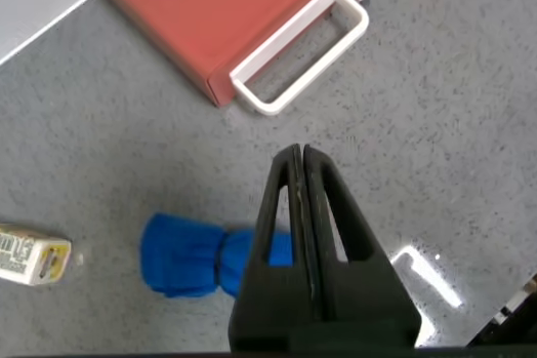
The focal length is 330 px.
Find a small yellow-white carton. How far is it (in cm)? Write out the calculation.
Pixel: (11, 253)
Endpoints: (6, 279), (21, 226)
Apparent size = sqrt((21 - 6)^2 + (279 - 226)^2) = 55 px
Actual size ≈ 4.9 cm
Depth = focal length * actual size / apparent size = 330 * 4.9 / 55 = 29.4 cm
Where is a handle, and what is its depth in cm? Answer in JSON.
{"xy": [300, 55], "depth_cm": 37.2}
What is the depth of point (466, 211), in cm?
33.7
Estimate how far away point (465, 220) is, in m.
0.336
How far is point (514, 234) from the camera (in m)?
0.333
